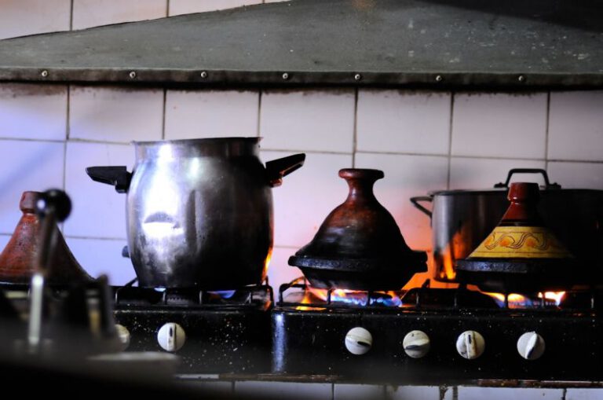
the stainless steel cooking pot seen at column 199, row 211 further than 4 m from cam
Nope.
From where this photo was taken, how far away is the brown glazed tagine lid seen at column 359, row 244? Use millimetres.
Roughly 1694 mm from the viewpoint.
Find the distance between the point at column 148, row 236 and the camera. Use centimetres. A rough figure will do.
The depth is 170 cm.
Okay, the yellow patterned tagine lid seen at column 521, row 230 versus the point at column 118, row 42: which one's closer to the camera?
I'd say the yellow patterned tagine lid seen at column 521, row 230.
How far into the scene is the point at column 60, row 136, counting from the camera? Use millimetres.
The camera is 2118 mm from the point at column 60, row 136.
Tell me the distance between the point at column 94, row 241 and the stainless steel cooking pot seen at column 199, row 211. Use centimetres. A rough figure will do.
50 cm or so.
